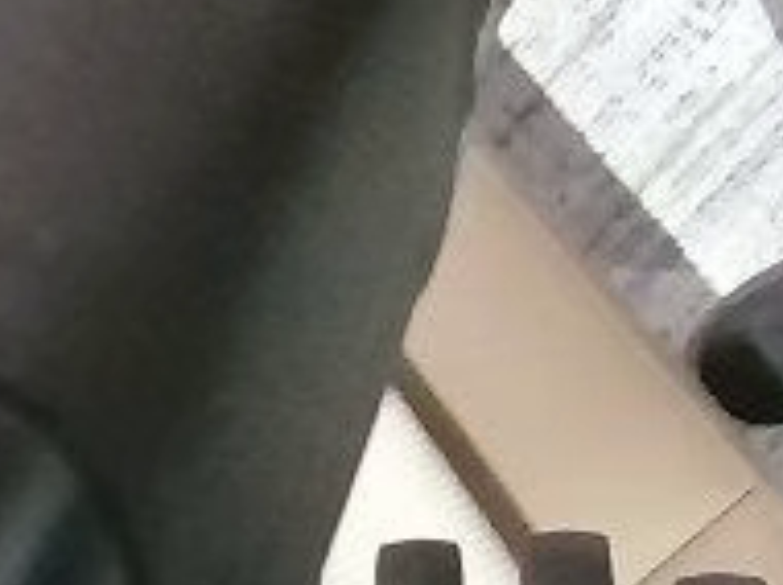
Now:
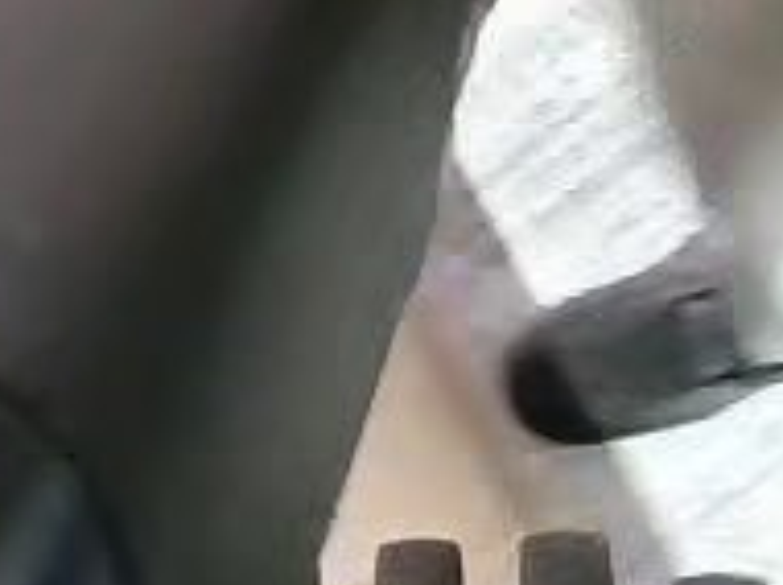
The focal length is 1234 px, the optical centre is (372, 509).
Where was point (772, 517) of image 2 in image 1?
out of view
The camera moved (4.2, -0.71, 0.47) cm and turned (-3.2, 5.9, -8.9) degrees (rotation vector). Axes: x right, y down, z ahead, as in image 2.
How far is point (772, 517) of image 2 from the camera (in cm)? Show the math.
Same point in image 1: out of view, so can't triangulate
Depth ≈ 63.3 cm
